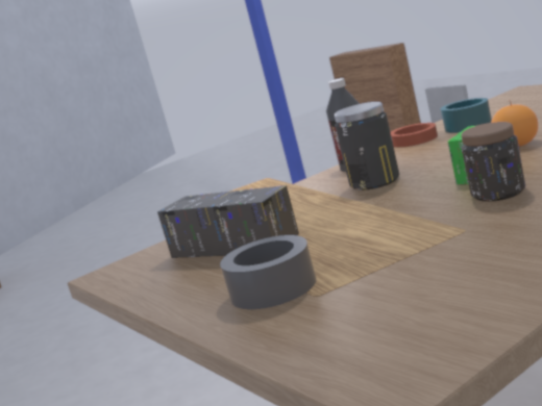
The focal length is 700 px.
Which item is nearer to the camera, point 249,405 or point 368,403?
point 368,403

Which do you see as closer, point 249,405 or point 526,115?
point 526,115

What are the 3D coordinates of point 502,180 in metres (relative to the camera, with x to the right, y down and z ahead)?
(0.314, -0.030, 0.937)

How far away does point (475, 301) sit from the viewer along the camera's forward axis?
689 mm

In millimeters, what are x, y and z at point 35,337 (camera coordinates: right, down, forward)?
(-914, 525, 2768)

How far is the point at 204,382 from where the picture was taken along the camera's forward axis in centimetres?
205.3

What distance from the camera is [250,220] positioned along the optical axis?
0.98 meters

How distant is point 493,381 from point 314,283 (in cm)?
29.4

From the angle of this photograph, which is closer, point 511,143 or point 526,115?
point 511,143

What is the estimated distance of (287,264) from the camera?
801 millimetres

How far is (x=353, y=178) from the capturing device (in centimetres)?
117.7

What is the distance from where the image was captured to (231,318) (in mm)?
809

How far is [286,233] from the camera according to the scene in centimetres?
100.8

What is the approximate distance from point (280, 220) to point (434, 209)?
0.22 m

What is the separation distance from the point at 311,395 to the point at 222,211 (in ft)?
1.44

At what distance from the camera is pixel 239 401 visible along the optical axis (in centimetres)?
190.1

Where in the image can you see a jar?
[493,161]

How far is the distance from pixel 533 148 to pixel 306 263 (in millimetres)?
542
